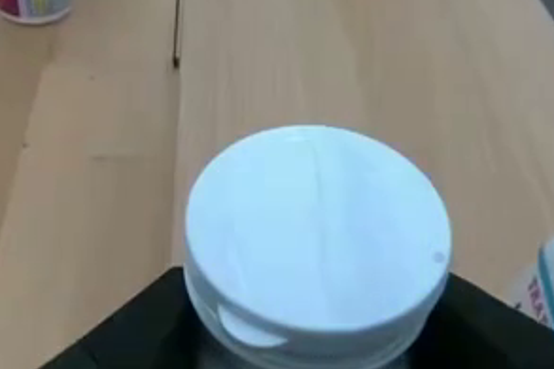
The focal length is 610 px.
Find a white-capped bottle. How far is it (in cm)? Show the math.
Pixel: (316, 218)
Edge pixels: (203, 323), (422, 323)
Size in pixels = 422 - 203 = 219 px
True size ~ 3.0 cm
Distance from the camera = focal length * true size / size in pixels = 610 * 3.0 / 219 = 8.4 cm
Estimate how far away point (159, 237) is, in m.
0.375
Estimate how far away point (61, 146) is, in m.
0.417
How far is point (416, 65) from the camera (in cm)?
27.9
